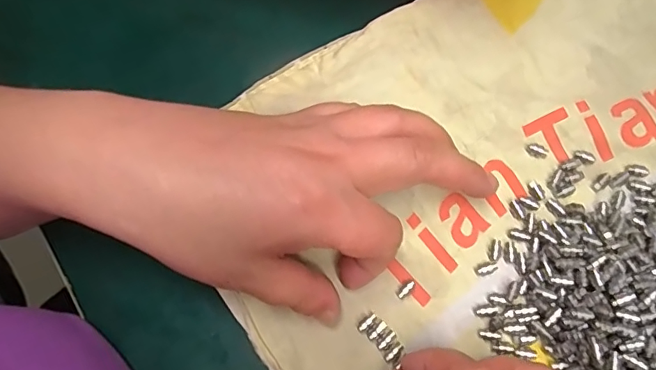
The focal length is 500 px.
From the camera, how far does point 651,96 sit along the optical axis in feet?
0.80

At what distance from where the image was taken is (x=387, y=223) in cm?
20.0

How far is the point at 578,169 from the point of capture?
0.24 m

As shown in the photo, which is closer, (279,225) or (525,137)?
(279,225)

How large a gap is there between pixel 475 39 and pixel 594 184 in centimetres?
9.7

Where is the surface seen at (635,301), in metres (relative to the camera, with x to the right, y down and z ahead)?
(0.134, 0.051, 0.206)

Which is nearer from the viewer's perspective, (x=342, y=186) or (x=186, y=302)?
(x=342, y=186)

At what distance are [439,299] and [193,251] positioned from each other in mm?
115

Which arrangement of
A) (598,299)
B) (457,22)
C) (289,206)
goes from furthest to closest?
(457,22), (598,299), (289,206)

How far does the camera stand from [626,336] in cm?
20.0

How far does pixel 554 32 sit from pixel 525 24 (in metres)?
0.02

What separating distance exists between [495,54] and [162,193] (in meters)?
0.18

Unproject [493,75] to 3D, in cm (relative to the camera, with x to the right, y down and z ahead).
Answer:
(8.9, -5.9, 25.9)

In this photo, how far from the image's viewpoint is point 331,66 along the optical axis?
0.26 m

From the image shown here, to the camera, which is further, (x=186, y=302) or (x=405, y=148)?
(x=186, y=302)

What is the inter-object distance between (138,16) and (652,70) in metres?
0.30

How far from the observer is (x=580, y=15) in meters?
0.26

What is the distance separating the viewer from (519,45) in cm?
25.8

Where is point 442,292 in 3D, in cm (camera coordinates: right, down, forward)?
(5.5, 5.1, 23.3)

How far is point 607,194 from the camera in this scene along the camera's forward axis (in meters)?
0.24

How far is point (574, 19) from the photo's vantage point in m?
0.26

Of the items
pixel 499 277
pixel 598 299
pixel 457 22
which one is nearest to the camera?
pixel 598 299

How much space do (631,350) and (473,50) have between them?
0.530 ft
